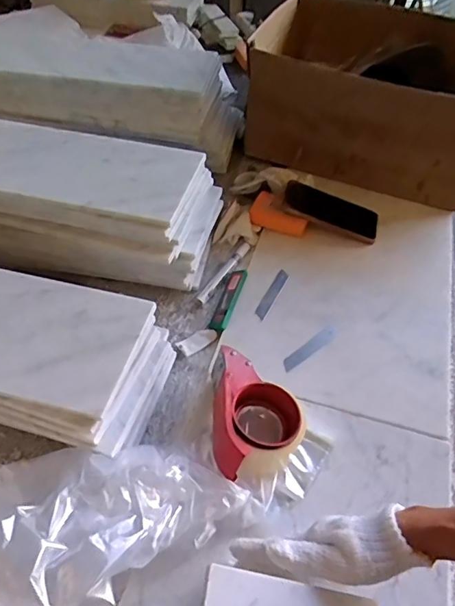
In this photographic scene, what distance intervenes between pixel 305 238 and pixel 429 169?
22.4 centimetres

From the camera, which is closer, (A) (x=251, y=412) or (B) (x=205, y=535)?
(B) (x=205, y=535)

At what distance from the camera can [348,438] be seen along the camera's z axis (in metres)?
0.589

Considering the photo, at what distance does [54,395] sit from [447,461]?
0.447 metres

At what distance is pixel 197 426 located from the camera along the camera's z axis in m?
0.602

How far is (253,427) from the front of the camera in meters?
0.585

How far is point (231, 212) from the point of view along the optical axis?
819 mm

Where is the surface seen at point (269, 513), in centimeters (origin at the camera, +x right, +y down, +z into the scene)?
(4.5, 22.4, 53.2)

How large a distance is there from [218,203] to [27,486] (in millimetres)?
460

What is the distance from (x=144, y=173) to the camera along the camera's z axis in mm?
662

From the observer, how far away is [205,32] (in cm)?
139.6

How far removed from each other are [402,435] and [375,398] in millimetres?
53

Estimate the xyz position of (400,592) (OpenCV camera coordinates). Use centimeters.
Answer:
(17.1, 28.6, 49.3)

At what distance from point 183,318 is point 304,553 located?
1.224ft

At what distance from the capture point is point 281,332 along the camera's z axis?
69.5 centimetres

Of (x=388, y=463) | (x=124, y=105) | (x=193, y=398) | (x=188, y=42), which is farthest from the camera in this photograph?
(x=188, y=42)

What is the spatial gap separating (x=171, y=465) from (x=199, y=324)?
0.241m

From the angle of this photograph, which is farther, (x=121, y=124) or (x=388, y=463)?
(x=121, y=124)

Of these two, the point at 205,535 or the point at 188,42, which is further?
the point at 188,42

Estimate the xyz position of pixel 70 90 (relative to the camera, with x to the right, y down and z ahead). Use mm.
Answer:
(-280, -379, 886)

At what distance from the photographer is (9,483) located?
19.98 inches

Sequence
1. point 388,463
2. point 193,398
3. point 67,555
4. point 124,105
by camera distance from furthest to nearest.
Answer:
point 124,105 → point 193,398 → point 388,463 → point 67,555

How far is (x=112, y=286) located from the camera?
750 millimetres
